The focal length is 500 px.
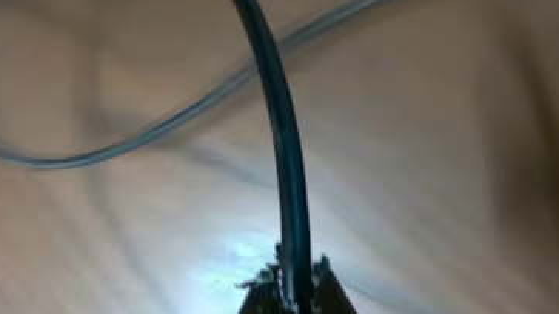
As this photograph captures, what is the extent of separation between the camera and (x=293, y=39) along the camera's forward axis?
0.688 ft

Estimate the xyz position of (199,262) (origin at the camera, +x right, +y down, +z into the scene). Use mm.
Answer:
(-34, 45, 218)

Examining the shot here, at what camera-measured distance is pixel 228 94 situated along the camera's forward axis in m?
0.218

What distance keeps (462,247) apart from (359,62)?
81mm

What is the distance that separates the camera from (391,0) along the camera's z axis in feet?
0.646

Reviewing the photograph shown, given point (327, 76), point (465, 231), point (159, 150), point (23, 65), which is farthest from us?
point (23, 65)

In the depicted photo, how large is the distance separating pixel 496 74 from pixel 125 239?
17.2 cm

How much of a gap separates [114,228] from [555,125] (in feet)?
0.618

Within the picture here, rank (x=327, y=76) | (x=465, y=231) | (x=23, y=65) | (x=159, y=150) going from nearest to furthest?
(x=465, y=231) → (x=327, y=76) → (x=159, y=150) → (x=23, y=65)

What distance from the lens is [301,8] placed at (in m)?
0.209

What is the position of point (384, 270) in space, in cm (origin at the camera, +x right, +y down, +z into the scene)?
(4.0, 4.3, 19.2)

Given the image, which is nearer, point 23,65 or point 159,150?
point 159,150

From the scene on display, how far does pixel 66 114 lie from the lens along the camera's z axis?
24.6 cm

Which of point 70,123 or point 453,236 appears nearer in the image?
point 453,236

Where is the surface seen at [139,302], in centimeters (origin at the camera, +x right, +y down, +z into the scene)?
(-6.3, 6.5, 22.6)

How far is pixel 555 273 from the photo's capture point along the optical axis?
173 mm

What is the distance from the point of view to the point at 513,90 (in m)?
0.181

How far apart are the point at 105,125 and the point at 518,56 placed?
0.181 m

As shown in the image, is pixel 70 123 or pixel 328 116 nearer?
pixel 328 116

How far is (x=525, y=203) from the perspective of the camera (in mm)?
178

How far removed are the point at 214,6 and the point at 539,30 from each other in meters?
0.133

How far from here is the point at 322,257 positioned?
20.0 cm
